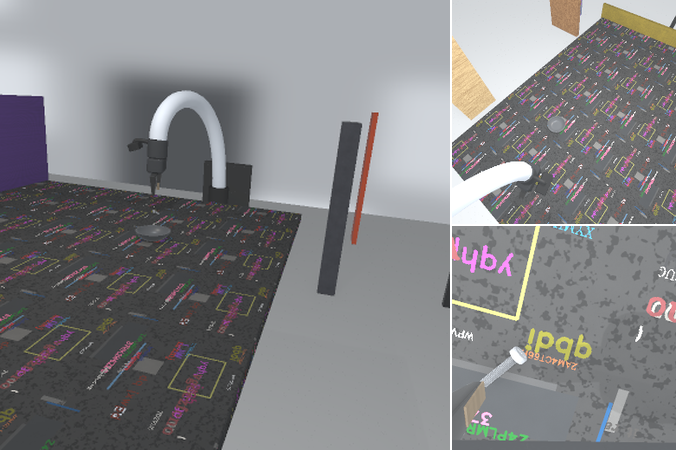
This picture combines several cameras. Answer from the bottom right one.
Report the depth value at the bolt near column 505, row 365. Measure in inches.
8.3 in.
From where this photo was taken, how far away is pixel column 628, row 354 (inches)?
8.5 in.
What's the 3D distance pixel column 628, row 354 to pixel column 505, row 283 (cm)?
9.0 cm.
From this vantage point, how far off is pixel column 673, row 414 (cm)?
22.5 cm.
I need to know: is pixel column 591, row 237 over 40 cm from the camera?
Nope.
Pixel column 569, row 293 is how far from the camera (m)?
0.206 m.
